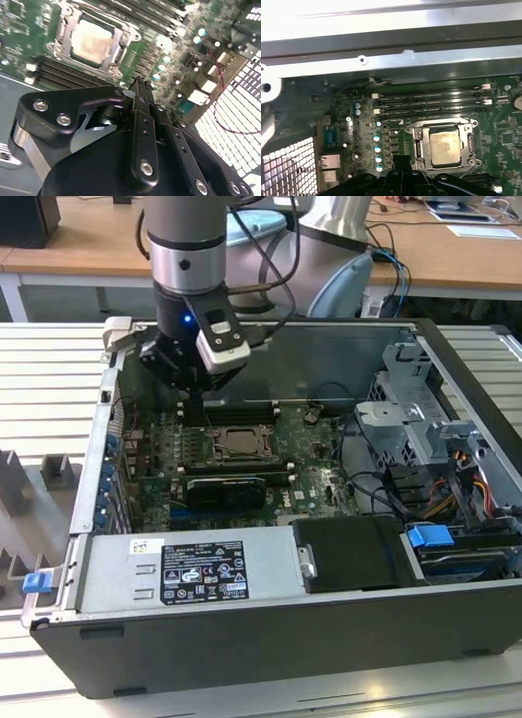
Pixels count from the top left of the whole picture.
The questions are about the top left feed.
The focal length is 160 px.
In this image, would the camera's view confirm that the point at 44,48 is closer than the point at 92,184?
No

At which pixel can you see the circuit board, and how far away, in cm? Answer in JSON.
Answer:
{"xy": [24, 24], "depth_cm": 19.0}

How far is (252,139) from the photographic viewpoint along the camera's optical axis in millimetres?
138

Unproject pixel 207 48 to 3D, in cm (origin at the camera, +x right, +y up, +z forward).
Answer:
(9.4, 5.9, 19.6)

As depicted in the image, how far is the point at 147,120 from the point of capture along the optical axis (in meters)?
0.09

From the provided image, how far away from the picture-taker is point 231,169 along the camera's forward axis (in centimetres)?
8.9

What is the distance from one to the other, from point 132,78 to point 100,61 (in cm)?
4.8

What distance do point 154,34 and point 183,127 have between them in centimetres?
12.6

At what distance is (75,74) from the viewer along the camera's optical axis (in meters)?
0.22

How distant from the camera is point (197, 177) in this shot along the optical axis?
0.07 m

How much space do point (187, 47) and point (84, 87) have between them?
6.09 inches

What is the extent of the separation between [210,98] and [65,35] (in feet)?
0.64

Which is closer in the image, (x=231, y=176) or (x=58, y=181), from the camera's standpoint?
(x=58, y=181)

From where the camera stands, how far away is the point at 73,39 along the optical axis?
0.19 m

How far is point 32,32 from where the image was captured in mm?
195

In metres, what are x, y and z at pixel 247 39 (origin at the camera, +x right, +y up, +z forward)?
(0.129, 0.064, 0.176)

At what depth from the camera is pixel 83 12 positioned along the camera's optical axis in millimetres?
178

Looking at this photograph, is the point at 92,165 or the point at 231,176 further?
the point at 231,176
